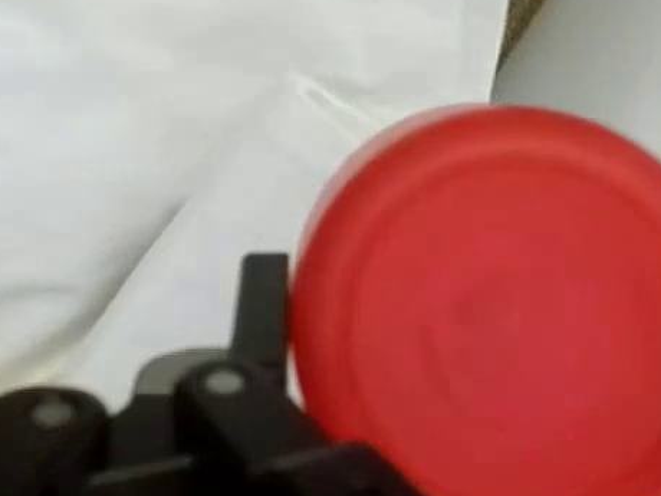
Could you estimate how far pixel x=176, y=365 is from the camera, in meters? 0.131 meters
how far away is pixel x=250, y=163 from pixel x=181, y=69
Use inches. 1.4 inches
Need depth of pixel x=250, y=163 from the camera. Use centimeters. 32.2 centimeters
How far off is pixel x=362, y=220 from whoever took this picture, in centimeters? 14.2 centimeters
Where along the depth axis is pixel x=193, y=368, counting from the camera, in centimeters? 12.4 centimeters
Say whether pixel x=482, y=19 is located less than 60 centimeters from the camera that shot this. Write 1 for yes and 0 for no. 1
